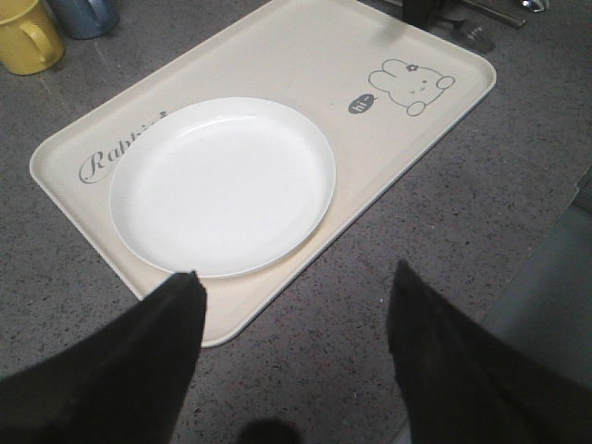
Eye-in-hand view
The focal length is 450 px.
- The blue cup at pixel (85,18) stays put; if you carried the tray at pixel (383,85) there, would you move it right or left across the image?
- Left.
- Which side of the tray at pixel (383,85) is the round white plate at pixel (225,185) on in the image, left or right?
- Left.
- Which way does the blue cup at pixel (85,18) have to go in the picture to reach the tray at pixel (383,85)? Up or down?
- Down.
